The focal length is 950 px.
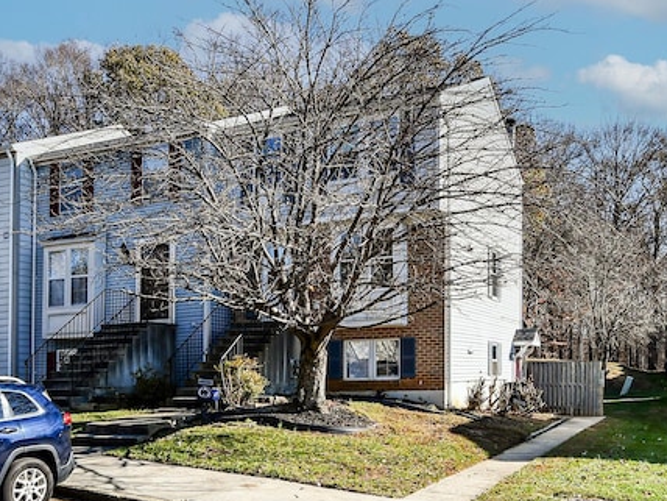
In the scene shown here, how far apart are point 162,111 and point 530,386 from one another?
13392 millimetres

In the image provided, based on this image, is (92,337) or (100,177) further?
(92,337)

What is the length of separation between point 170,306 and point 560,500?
1499cm

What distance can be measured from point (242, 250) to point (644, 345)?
37107 mm

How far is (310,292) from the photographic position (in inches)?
629

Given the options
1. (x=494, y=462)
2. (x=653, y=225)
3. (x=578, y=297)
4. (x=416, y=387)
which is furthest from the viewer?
(x=653, y=225)

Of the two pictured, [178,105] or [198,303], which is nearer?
[178,105]

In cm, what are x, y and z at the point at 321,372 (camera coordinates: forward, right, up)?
(1625, -20, -207)

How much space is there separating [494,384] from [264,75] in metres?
12.1

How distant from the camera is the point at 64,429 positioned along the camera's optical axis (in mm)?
11112

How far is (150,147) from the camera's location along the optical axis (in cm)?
1637

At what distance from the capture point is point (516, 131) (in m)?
15.5

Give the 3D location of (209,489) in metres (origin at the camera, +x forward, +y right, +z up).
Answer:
(11.91, -1.53, -2.95)

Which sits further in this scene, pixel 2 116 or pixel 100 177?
pixel 2 116

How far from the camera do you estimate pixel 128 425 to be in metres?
17.0

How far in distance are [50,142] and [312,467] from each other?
16.6 meters

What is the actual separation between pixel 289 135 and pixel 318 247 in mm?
1946

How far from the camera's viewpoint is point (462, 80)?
14687mm

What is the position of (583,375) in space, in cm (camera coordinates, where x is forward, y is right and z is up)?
(2516, 667, -332)

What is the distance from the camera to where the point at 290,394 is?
72.4ft

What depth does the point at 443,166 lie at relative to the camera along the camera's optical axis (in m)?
15.7

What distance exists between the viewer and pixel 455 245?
18152mm

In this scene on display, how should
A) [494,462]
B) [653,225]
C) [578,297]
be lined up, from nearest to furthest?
1. [494,462]
2. [578,297]
3. [653,225]
